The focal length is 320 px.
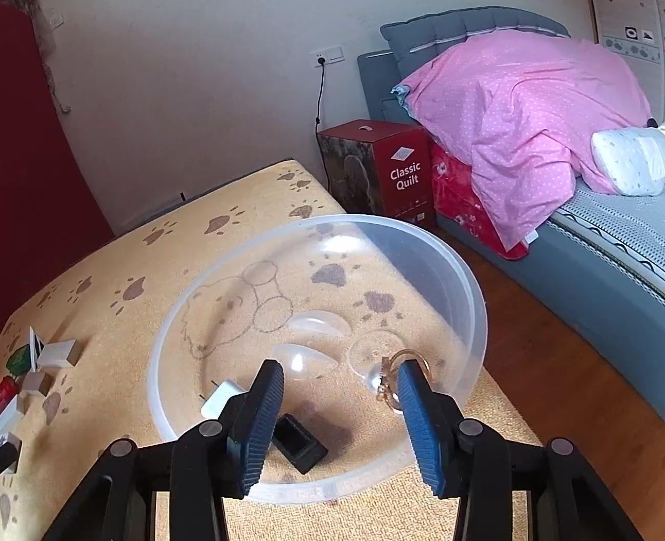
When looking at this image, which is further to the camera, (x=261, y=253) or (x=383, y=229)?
(x=261, y=253)

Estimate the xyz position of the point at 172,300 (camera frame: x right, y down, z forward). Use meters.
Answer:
(-0.165, 0.029, 0.298)

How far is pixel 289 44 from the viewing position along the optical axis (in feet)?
4.231

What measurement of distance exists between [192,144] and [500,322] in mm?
1561

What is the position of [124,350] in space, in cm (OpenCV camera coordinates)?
(-20.5, 7.5, 25.5)

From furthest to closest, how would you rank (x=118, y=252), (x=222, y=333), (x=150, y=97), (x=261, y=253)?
1. (x=150, y=97)
2. (x=118, y=252)
3. (x=261, y=253)
4. (x=222, y=333)

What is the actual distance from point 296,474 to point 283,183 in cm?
40.2

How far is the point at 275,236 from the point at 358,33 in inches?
65.31

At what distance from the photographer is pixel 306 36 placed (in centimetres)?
129.3

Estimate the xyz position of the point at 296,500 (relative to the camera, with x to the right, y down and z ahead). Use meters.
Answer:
(-0.016, 0.096, 0.107)

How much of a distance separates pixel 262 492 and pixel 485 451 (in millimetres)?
99

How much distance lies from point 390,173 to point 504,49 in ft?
2.559

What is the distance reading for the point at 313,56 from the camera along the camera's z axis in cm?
136.1

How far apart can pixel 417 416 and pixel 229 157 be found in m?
1.624

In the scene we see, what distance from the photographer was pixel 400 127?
1266 millimetres

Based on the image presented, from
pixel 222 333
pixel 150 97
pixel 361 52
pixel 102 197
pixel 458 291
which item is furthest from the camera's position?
pixel 361 52

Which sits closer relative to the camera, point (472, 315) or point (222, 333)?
point (472, 315)

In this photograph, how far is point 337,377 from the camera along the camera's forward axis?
19.0cm

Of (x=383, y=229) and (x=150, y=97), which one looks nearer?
(x=383, y=229)

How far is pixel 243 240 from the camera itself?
353mm

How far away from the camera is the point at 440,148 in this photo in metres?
1.224

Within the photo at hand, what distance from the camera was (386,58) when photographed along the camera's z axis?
4.458ft

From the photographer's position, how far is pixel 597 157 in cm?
71.4
